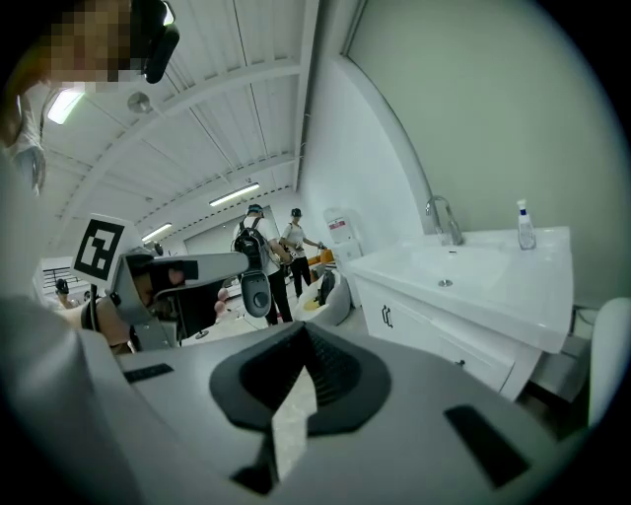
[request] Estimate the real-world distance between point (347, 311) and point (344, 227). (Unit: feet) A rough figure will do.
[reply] 3
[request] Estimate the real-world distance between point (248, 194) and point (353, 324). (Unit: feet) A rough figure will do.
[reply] 12
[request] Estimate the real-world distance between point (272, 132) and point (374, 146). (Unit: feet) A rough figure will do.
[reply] 7
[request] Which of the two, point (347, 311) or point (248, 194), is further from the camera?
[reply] point (248, 194)
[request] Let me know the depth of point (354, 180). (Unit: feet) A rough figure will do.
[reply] 5
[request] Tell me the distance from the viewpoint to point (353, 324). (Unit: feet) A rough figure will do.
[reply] 5
